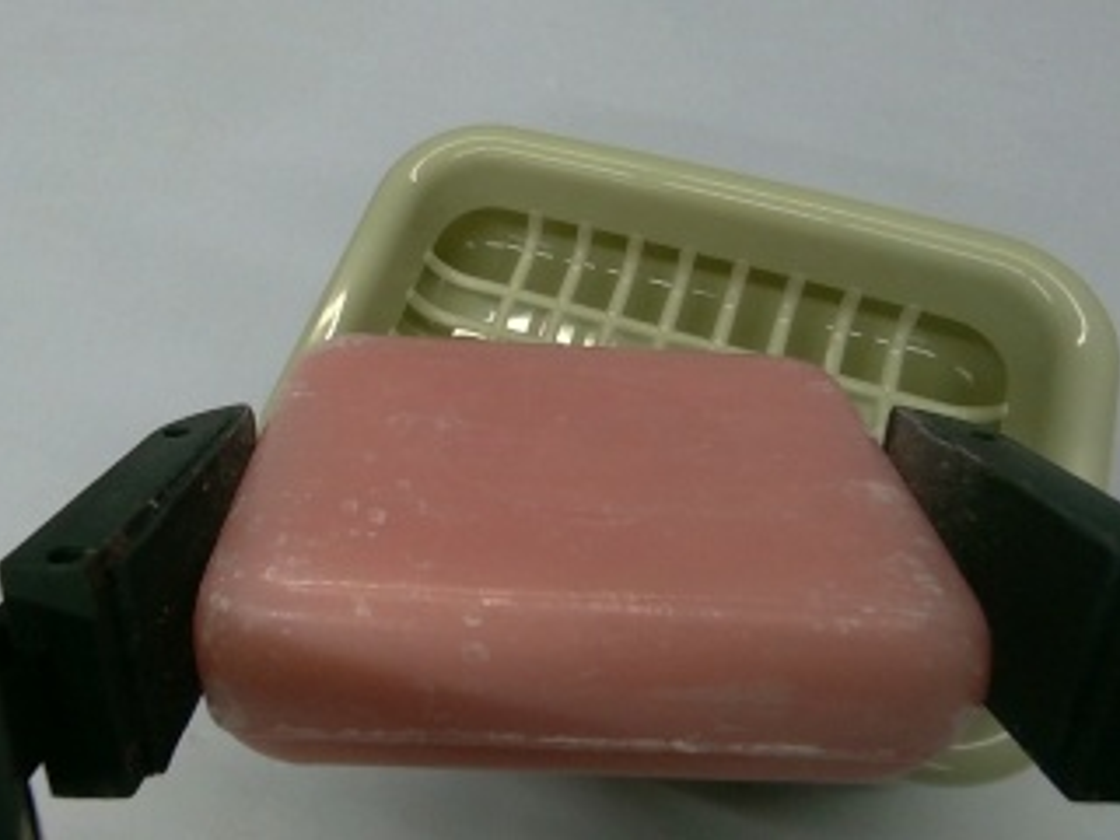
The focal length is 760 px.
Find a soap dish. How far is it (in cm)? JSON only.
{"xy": [537, 236], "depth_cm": 14.6}
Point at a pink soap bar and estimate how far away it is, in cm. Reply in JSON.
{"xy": [582, 561], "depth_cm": 6.7}
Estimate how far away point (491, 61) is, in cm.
18.8
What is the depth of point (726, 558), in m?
0.068
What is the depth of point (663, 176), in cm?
13.1
